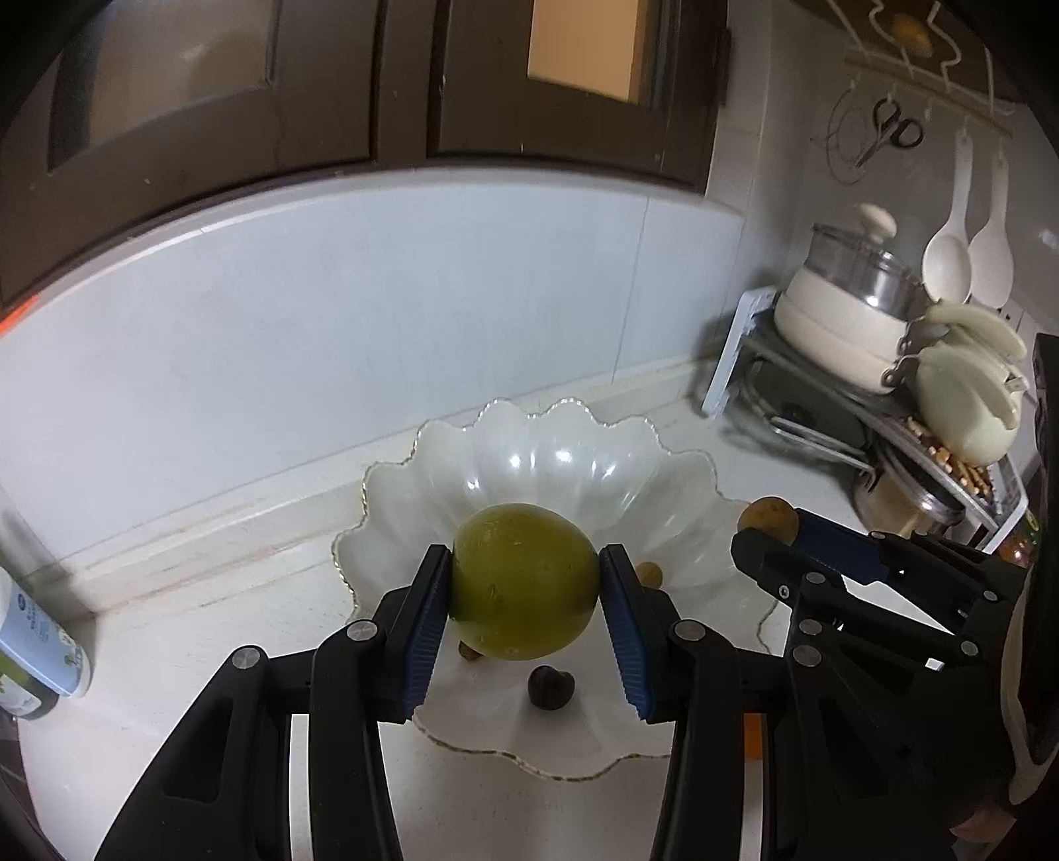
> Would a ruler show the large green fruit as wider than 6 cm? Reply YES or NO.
NO
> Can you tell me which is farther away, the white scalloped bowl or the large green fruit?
The white scalloped bowl
